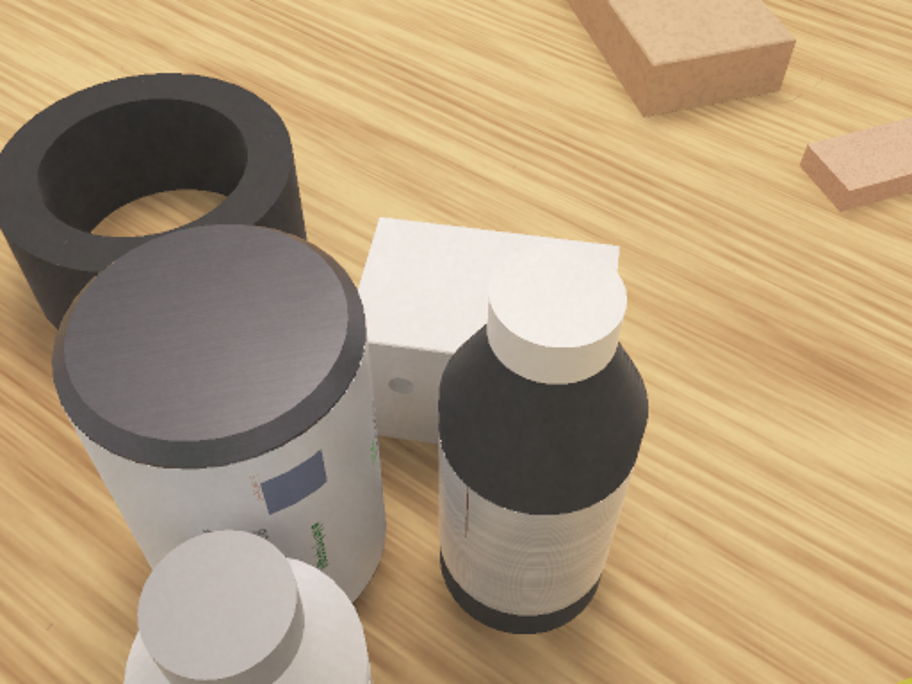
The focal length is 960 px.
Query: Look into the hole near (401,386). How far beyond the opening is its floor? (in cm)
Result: 0.3
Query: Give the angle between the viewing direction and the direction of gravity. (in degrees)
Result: 38
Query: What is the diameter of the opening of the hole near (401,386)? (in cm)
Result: 0.9
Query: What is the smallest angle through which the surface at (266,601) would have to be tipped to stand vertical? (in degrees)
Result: 90
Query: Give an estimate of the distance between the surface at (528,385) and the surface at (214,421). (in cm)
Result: 6.9
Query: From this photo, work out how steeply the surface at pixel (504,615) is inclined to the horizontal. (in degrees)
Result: 90
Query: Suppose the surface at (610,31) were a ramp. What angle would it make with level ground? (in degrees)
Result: 90
